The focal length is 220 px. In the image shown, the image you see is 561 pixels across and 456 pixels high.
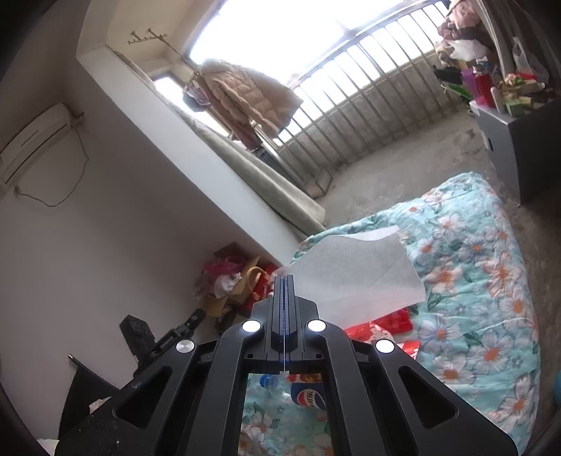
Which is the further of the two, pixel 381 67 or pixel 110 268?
pixel 381 67

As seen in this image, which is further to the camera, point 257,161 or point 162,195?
point 257,161

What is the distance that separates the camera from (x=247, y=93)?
153.3cm

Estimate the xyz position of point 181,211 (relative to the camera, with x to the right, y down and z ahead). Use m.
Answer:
(-0.711, -0.129, 1.323)

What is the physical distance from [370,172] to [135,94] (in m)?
1.944

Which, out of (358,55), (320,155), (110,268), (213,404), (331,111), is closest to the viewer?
(213,404)

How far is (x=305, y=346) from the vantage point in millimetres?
74

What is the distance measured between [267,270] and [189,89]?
5.995 feet

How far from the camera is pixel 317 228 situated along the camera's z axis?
1.529 m

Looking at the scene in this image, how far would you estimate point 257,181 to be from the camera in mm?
1383

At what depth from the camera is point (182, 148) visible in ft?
3.615

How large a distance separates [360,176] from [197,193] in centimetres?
140.8

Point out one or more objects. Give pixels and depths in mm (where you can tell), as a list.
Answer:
- tissue (357, 274)
- bottle (309, 394): 241 mm
- bed (483, 280)

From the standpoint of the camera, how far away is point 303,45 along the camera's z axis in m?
1.558

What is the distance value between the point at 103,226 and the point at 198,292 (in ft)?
2.799

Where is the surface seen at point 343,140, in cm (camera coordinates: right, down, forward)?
(57.9, -93.9, 204.5)

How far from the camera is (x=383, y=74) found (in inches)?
55.12

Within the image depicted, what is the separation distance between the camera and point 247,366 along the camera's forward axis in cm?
6.9
